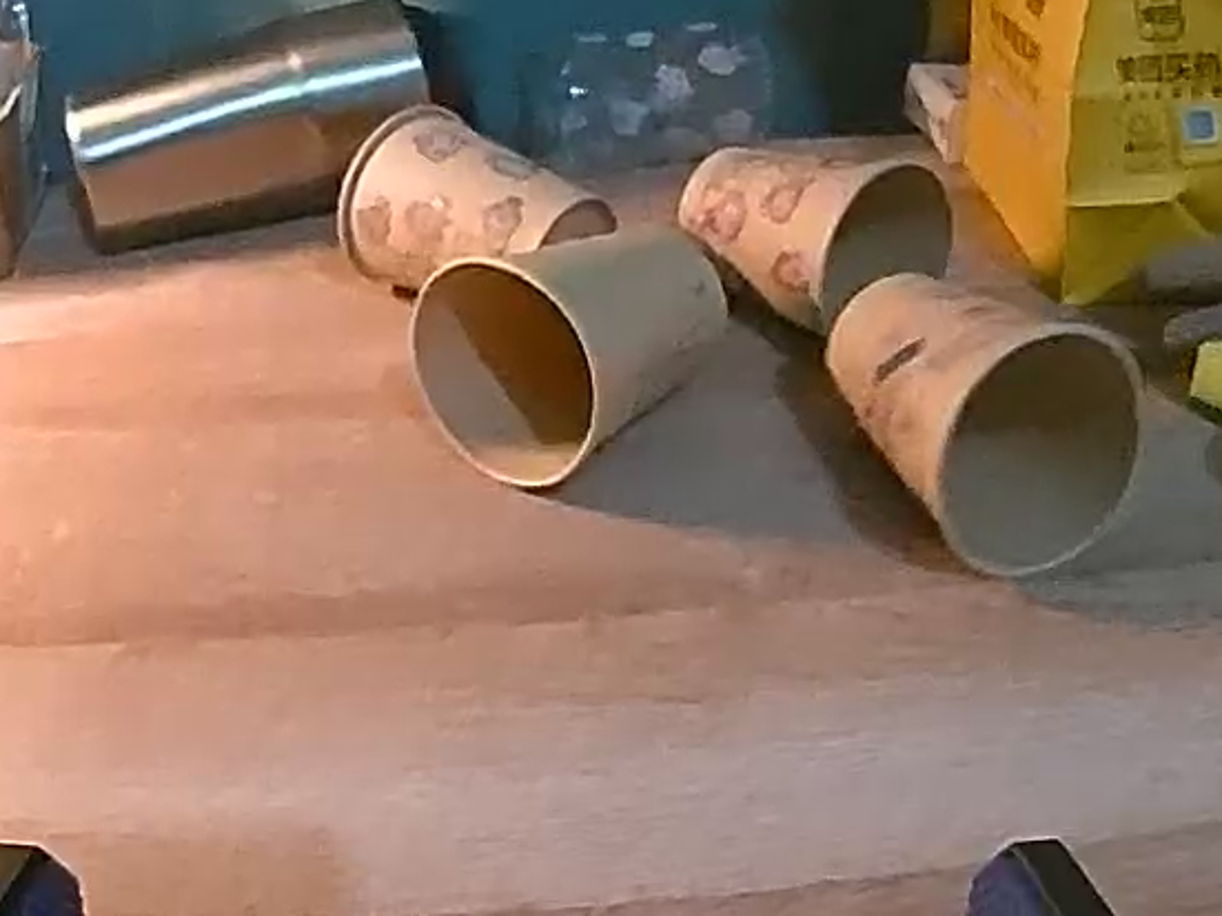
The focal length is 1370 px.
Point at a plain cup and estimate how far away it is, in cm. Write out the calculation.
Pixel: (1005, 411)
Edges: (910, 275), (1101, 535)
Apparent size = √((1101 − 910)² + (535 − 275)²) = 323 px
Real size ≈ 9.6 cm
Distance from the camera = focal length × real size ÷ apparent size = 1370 × 9.6 ÷ 323 = 40.7 cm
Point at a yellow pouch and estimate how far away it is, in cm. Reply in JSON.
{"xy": [1116, 131], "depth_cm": 46.5}
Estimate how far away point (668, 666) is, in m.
0.349
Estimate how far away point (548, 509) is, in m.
0.408
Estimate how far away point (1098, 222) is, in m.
0.481
